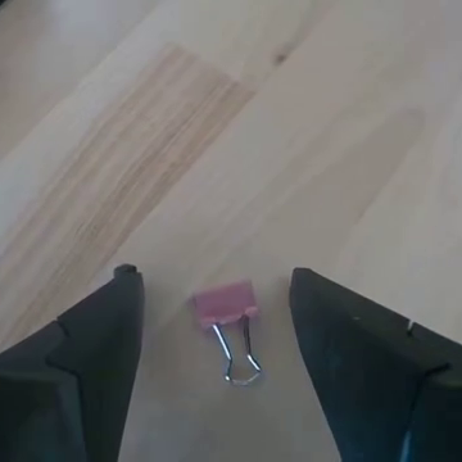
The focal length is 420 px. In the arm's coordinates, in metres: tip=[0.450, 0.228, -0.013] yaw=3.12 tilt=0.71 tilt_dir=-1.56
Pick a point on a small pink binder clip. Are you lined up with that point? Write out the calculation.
Small pink binder clip: at (226, 308)
Going straight down, the gripper lands at: (220, 303)
Error right in the image ≈ 0.001 m
Error up in the image ≈ -0.001 m
Image right, in the arm's axes = (cos(yaw), sin(yaw)) = (cos(3.12), sin(3.12)) = (-1.000, 0.022)
Image up, in the arm's axes = (-sin(yaw), cos(yaw)) = (-0.022, -1.000)
Move = error right × image right + error up × image up = 0.001 × (-1.000, 0.022) + (-0.001) × (-0.022, -1.000) = (-0.001, 0.001) m
Goal = tip + move = (0.450, 0.228) + (-0.001, 0.001) = (0.449, 0.229) m
Distance to move = √((-0.001)² + 0.001²) = 0.001 m
Lined up (within 0.02 m)? 0.001 < 0.02, so yes
